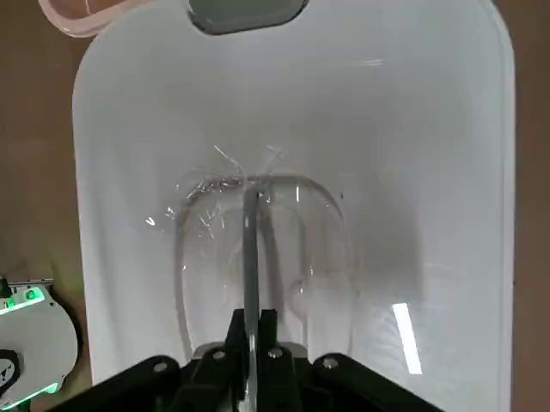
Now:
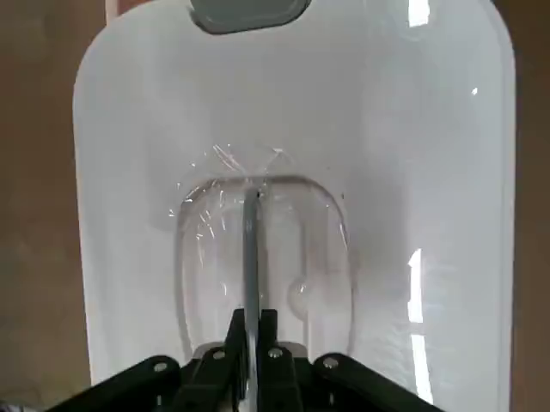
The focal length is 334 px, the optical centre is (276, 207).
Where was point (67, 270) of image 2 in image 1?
[35, 134]
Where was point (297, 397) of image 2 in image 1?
on the gripper
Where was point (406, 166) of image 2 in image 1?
out of view
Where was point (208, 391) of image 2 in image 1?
on the gripper
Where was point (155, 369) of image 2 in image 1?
on the gripper
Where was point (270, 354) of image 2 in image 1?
on the gripper
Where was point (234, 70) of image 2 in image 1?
out of view
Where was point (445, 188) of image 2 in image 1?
out of view
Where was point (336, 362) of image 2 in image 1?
on the gripper
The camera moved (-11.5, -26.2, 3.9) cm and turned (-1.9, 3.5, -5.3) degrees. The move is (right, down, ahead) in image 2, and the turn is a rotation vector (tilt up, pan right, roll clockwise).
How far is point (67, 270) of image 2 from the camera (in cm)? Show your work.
Same point in image 1: (35, 134)
Lens distortion: small
Corrected for the turn = (35, 134) rotated by (1.9, -3.5, 5.3) degrees = (9, 94)
Shift in y = 94 - 270 = -176 px
Pixels from centre = 94 - 207 = -113 px
Depth = (focal length * move down - pixels from centre * move ahead) / shift = (334 * (-26.2) - (-113) * 3.9) / (-176) = (-8750.8 - (-440.7)) / (-176) = -8310.1 / (-176) = 47.2 cm
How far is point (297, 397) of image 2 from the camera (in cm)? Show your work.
Same point in image 1: it moves with the camera, so can't triangulate
Estimated depth: about 8.0 cm
